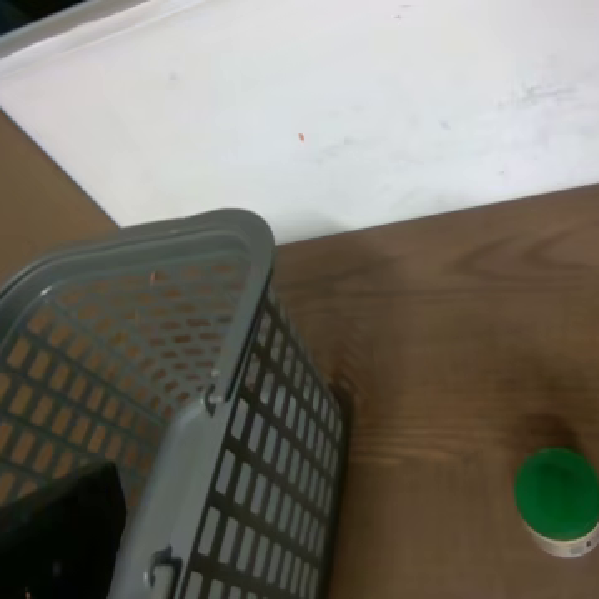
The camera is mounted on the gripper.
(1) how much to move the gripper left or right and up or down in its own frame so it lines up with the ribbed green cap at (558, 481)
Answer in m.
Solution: Right by 0.141 m, then down by 0.236 m
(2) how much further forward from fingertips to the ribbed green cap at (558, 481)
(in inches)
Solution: 9.5 in
